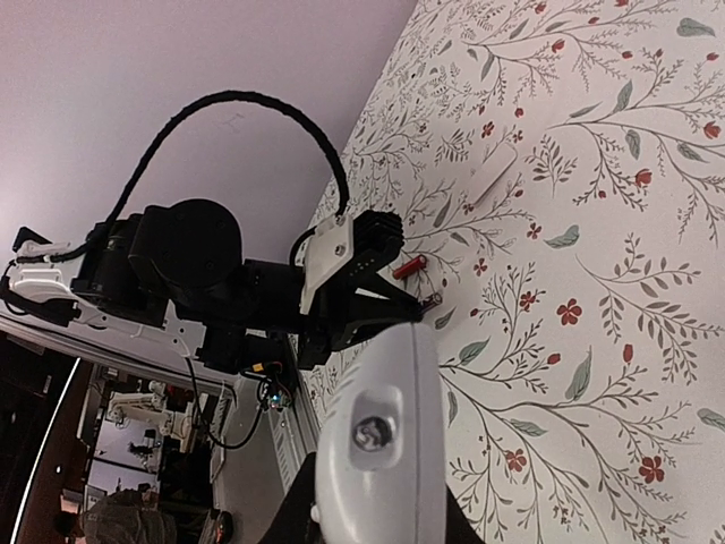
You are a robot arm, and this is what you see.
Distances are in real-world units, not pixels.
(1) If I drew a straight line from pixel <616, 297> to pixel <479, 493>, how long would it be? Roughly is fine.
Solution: About 15 centimetres.
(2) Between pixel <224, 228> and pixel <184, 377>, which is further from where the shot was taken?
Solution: Pixel <184, 377>.
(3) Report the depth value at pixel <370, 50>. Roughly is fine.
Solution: About 68 centimetres.
